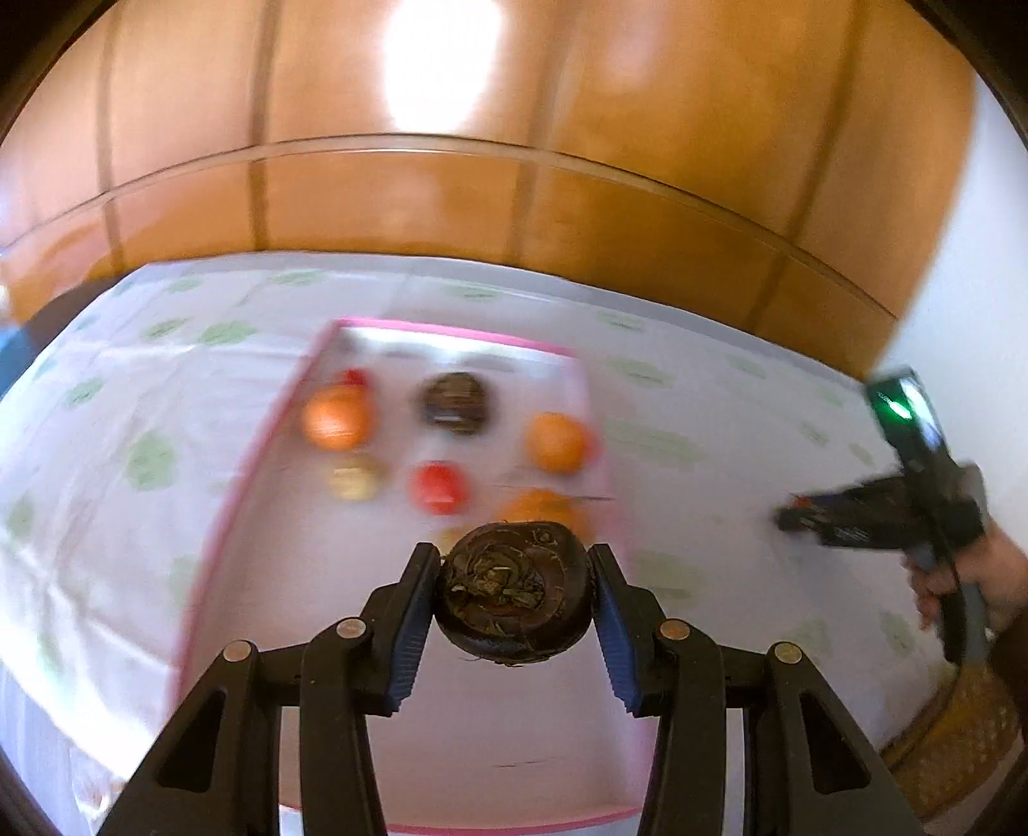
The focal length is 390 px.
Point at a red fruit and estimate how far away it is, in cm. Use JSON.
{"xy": [437, 483], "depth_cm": 19.5}
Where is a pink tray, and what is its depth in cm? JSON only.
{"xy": [490, 747], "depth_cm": 13.1}
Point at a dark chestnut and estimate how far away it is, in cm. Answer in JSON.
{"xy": [515, 584], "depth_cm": 9.9}
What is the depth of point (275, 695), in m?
0.061
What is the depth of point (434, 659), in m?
0.155
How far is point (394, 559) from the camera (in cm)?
18.5
